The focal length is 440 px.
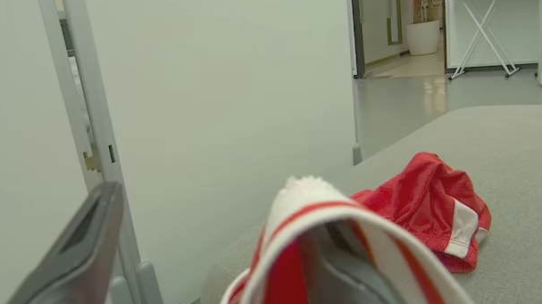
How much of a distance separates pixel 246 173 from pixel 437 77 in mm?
3369

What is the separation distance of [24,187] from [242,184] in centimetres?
54.8

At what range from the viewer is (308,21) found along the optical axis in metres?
1.271

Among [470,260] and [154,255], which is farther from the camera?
[154,255]

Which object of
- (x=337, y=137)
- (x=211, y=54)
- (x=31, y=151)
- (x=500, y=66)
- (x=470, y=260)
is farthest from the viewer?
(x=500, y=66)

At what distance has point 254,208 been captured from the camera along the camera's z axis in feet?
3.771

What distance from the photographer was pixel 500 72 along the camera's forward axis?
12.666 feet

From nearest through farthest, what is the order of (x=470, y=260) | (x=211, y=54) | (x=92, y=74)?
(x=470, y=260)
(x=92, y=74)
(x=211, y=54)

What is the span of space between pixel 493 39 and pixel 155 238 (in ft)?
11.861

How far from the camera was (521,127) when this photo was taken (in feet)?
3.475

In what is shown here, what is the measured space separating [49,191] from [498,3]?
149.36 inches

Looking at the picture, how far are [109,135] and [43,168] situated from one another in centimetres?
14.2

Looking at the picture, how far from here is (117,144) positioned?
81.1 centimetres

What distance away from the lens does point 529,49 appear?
11.898 ft

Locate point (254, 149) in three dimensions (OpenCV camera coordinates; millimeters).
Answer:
(-42, -6, 1134)

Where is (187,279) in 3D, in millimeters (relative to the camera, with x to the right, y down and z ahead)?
(-188, 294, 979)

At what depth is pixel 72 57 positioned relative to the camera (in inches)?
29.22

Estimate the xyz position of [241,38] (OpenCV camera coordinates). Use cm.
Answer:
(-7.2, -27.0, 106.2)

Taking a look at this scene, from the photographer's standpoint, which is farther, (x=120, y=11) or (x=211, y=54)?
(x=211, y=54)

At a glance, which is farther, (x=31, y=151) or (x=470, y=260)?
(x=31, y=151)

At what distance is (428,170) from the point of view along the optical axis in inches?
20.51

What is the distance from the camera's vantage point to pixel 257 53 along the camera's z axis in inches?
43.82

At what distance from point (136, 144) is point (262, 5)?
504mm
